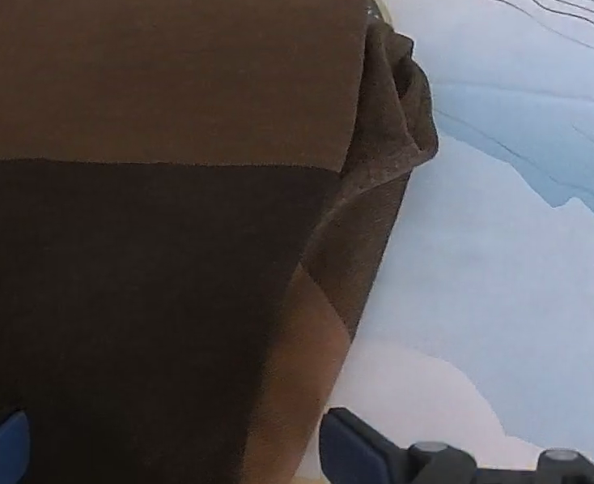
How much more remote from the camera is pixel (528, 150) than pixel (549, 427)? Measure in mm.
Around 37 mm, I think.
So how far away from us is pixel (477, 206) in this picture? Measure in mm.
That's 205 mm.
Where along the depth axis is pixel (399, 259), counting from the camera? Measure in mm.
About 199 mm.
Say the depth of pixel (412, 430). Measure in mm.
About 178 mm.
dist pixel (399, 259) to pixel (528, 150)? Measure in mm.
Roughly 67 mm in a straight line.
